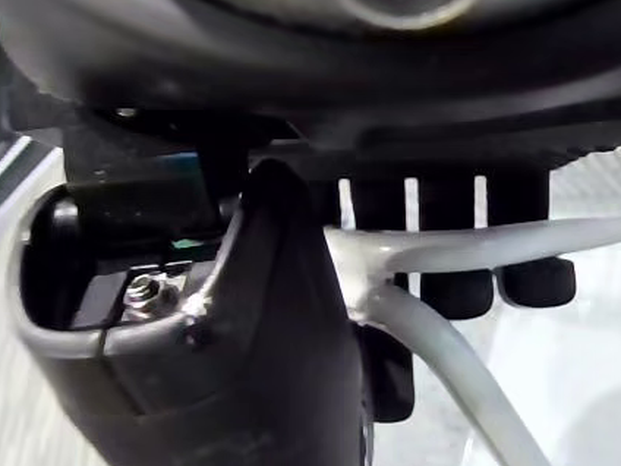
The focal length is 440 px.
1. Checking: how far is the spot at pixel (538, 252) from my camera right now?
The spot at pixel (538, 252) sits about 4.1 inches away.
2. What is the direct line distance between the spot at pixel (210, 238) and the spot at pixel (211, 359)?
About 0.8 inches.
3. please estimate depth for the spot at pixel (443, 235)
4.0 inches.
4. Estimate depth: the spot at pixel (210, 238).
Approximately 2.6 inches.
